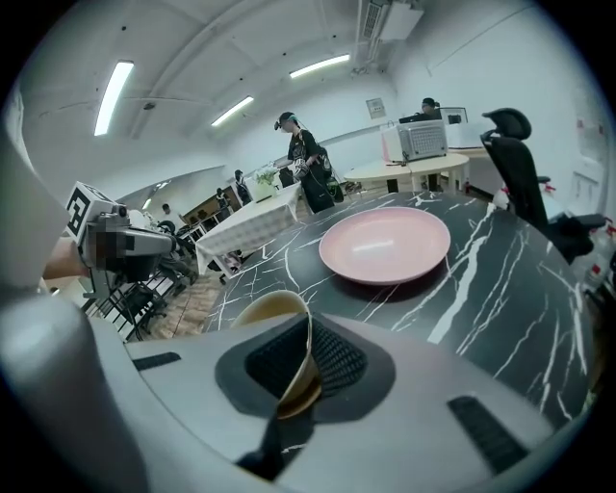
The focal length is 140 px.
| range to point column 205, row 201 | 4.2 meters |
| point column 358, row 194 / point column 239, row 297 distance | 3.2 meters |
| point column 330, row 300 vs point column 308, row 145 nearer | point column 330, row 300 |
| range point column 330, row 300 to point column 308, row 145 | 1.6 meters |
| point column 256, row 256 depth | 0.5 meters |
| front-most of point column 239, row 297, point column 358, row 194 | point column 239, row 297 |
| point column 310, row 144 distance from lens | 1.4 meters |
